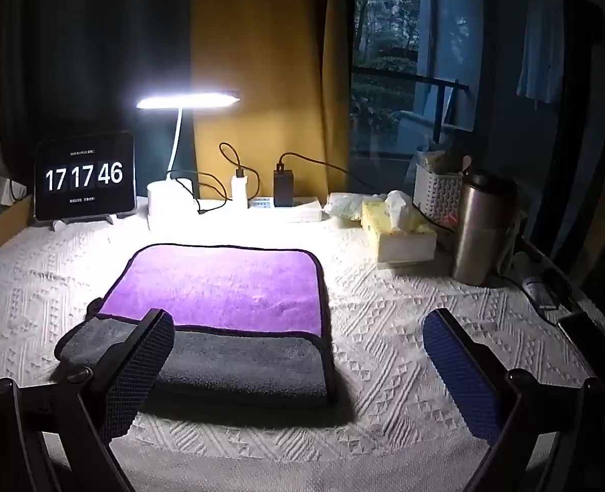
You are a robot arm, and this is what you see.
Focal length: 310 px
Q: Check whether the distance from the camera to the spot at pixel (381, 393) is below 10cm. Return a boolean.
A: False
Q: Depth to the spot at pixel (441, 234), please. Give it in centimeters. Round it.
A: 53cm
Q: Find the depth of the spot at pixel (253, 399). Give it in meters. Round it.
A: 0.26m
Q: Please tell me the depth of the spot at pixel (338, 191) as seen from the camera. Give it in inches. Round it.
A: 27in
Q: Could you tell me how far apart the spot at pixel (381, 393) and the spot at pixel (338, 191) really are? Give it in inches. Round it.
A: 19in
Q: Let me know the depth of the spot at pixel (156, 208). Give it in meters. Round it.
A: 0.57m
